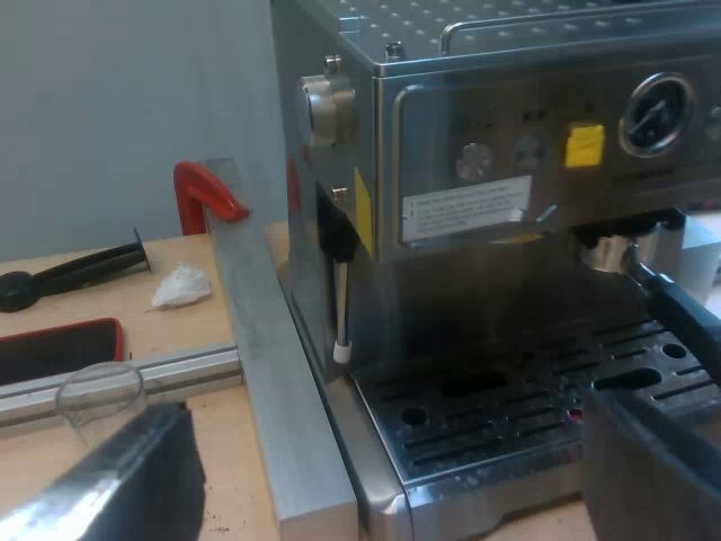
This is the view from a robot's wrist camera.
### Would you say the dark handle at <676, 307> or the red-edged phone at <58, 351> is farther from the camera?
red-edged phone

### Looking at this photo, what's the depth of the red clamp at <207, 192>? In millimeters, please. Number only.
741

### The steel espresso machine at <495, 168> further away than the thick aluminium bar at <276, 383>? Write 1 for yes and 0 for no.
0

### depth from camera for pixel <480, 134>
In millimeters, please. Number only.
322

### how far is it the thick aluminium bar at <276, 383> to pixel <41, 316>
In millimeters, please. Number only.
295

